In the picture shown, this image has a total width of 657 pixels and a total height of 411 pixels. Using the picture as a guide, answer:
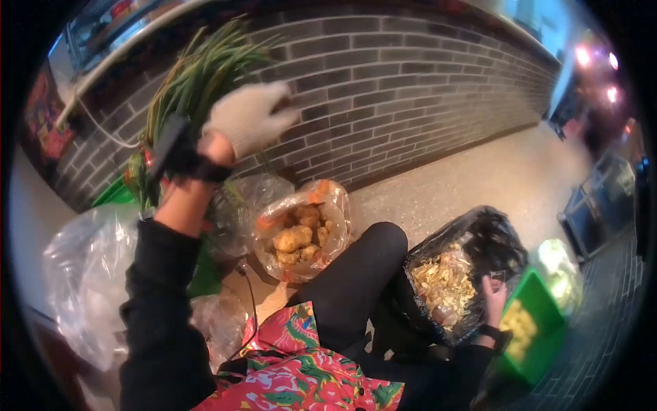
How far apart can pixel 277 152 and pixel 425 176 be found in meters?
0.878

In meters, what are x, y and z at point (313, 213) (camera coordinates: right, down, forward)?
(-0.058, 0.018, 0.702)

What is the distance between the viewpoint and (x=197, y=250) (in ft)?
0.814

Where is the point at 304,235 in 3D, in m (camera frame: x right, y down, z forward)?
(-0.082, 0.084, 0.648)

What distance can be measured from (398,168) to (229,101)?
1076 mm

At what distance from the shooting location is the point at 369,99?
2.285ft

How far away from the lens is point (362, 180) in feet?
3.622

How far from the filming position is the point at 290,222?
2.279ft

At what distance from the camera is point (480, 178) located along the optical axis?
1166mm

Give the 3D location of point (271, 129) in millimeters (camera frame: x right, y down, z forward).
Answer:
(-70, -92, 225)

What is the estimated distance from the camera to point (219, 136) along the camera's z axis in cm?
19.6

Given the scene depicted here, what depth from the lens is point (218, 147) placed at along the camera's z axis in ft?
0.645

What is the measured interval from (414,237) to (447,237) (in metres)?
0.301

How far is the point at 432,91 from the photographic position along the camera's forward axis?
2.463 ft

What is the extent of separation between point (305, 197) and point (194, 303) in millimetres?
468

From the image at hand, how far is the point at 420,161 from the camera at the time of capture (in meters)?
1.173
